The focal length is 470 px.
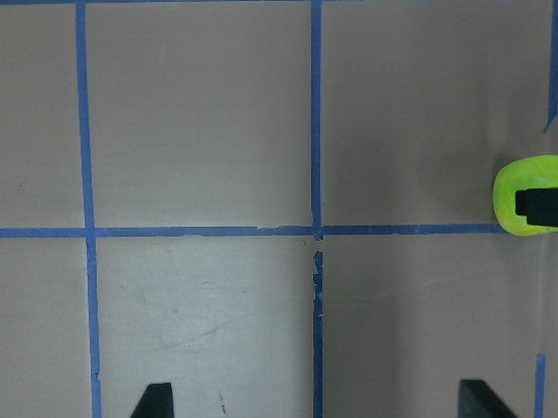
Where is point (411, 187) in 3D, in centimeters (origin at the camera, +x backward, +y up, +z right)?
(-48.8, 2.2, 13.8)

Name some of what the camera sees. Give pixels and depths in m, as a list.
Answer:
- apple [542, 171]: 0.428 m

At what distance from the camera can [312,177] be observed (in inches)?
19.21

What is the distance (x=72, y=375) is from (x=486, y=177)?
1.604 ft

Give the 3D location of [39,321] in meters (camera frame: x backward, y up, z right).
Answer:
(-0.496, -0.121, -0.257)

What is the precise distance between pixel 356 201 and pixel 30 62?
364 mm

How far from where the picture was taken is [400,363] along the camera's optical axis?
0.50 m

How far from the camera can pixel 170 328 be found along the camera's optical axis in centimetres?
49.7

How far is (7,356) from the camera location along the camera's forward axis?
1.634ft

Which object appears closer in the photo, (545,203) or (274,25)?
(545,203)

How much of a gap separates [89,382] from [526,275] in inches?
18.97

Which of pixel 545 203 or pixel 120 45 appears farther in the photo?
pixel 120 45

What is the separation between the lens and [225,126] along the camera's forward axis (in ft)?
1.59

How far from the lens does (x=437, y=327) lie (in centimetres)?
49.6

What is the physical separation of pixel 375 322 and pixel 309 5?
0.34 meters

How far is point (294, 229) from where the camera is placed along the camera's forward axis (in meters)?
0.49

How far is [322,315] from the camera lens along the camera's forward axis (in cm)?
49.6

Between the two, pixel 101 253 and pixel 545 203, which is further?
pixel 101 253
